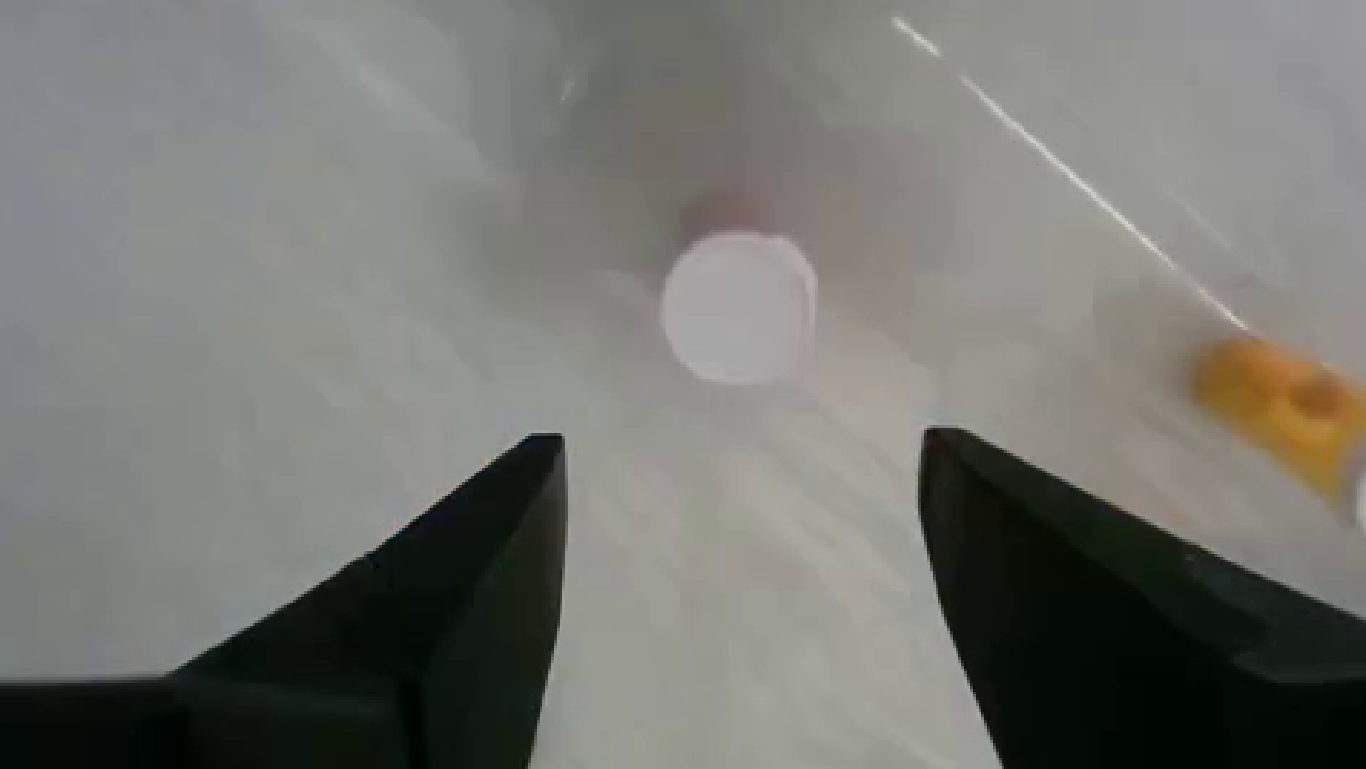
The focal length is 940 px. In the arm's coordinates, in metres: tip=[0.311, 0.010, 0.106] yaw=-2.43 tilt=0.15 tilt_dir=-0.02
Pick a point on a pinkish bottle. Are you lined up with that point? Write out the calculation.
Pinkish bottle: pixel (738, 305)
Where the gripper would land: (770, 357)
Error right in the picture ≈ -0.006 m
Error up in the picture ≈ 0.009 m
Picture right, in the arm's axes = (cos(yaw), sin(yaw)) = (cos(-2.43), sin(-2.43)) = (-0.757, -0.653)
Picture up, in the arm's axes = (-sin(yaw), cos(yaw)) = (0.653, -0.757)
Move = error right × picture right + error up × picture up = -0.006 × (-0.757, -0.653) + 0.009 × (0.653, -0.757) = (0.010, -0.003) m
Goal = tip + move = (0.311, 0.010) + (0.010, -0.003) = (0.321, 0.007) m
Length of the move = √(0.010² + (-0.003)²) = 0.010 m
Lined up (within 0.02 m)? 0.010 < 0.02, so yes
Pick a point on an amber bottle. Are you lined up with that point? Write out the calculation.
Amber bottle: pixel (1361, 454)
Where the gripper would land: (770, 357)
Error right in the picture ≈ 0.104 m
Error up in the picture ≈ -0.017 m
Picture right, in the arm's axes = (cos(yaw), sin(yaw)) = (cos(-2.43), sin(-2.43)) = (-0.757, -0.653)
Picture up, in the arm's axes = (-sin(yaw), cos(yaw)) = (0.653, -0.757)
Move = error right × picture right + error up × picture up = 0.104 × (-0.757, -0.653) + (-0.017) × (0.653, -0.757) = (-0.090, -0.055) m
Goal = tip + move = (0.311, 0.010) + (-0.090, -0.055) = (0.221, -0.045) m
Length of the move = √((-0.090)² + (-0.055)²) = 0.105 m
Lined up (within 0.02 m)? 0.105 ≥ 0.02, so no
